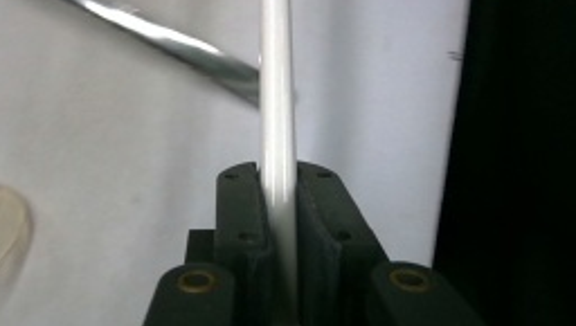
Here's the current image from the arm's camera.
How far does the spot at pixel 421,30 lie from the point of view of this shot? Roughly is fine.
About 0.16 metres.
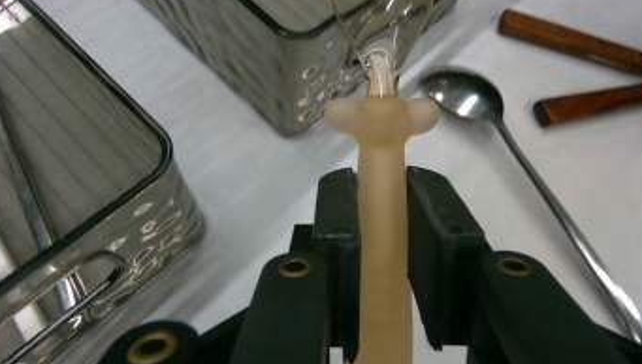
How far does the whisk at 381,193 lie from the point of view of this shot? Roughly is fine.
About 0.09 metres.
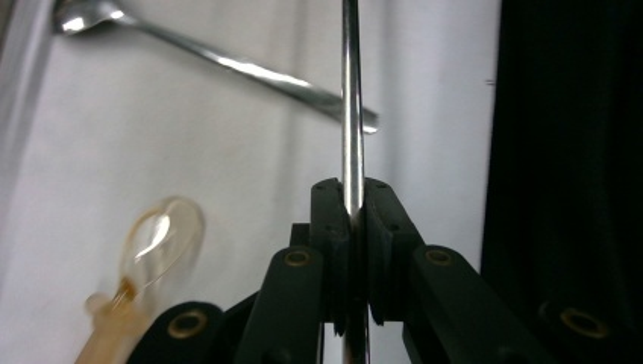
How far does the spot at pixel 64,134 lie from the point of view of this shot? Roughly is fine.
About 0.16 metres.
